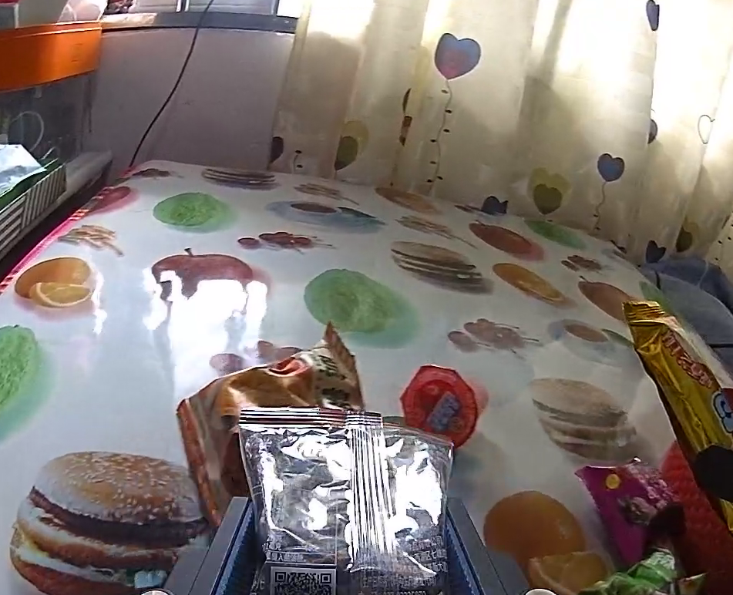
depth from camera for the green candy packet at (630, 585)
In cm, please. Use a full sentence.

Measured from the camera, the green candy packet at (630, 585) is 17.4 centimetres away.

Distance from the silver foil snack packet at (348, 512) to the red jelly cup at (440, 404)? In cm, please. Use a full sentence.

A string stretched from the red jelly cup at (440, 404) to the silver foil snack packet at (348, 512) would measure 15.6 centimetres.

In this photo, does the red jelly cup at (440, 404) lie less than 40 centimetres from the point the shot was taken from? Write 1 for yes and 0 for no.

1

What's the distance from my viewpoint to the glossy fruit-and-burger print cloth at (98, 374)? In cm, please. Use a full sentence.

The glossy fruit-and-burger print cloth at (98, 374) has a depth from the camera of 24.5 centimetres.

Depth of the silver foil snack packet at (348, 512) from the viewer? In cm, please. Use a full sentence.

The camera sees the silver foil snack packet at (348, 512) at a depth of 10.1 centimetres.

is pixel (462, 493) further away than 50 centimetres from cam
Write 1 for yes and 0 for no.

0

